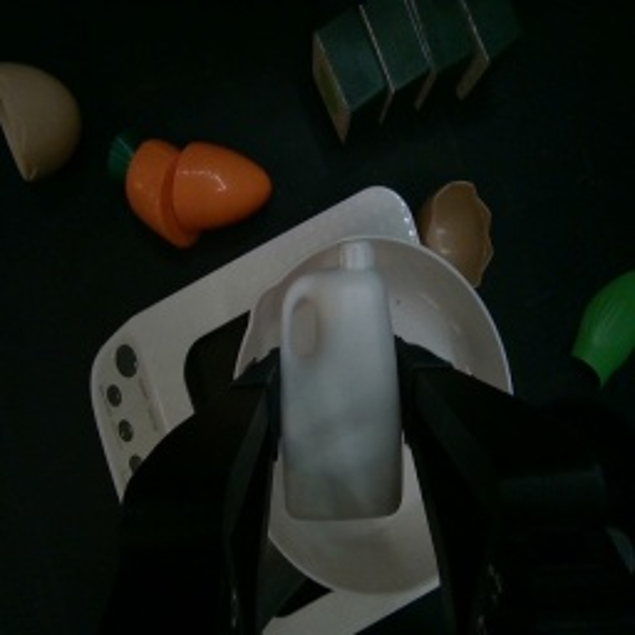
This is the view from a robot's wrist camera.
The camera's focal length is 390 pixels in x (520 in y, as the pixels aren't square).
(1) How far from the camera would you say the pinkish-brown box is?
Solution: I don't see any pinkish-brown box in this image.
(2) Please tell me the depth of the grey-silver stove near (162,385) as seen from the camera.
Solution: In camera coordinates, the grey-silver stove near (162,385) has a depth of 18.8 cm.
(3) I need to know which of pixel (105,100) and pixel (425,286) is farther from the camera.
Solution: Between pixel (105,100) and pixel (425,286), the more distant from the lens is pixel (105,100).
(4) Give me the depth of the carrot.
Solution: The depth of the carrot is 18.8 cm.
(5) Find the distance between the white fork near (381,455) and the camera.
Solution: I can't see the white fork here.
